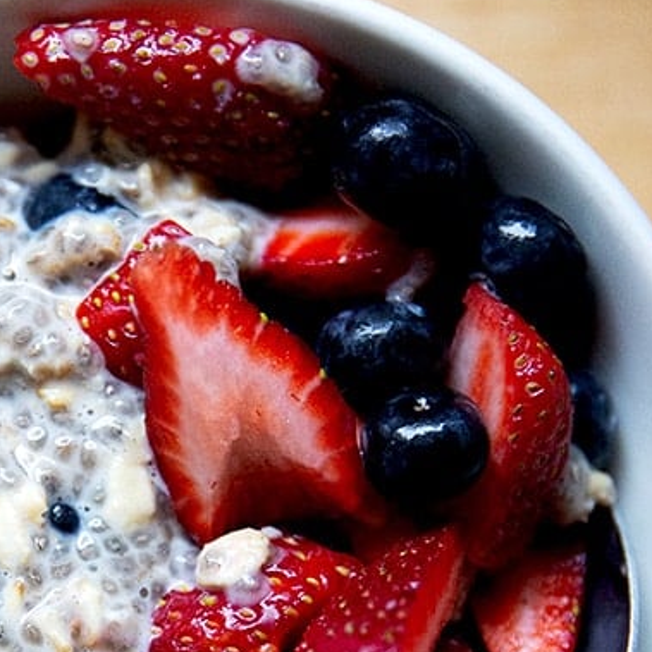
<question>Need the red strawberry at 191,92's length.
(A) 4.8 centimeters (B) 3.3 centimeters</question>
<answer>B</answer>
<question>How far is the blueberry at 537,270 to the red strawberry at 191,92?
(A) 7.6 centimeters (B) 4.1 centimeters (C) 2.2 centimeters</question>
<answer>B</answer>
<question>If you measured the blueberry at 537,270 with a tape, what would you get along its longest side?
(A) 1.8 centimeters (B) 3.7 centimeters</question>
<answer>A</answer>
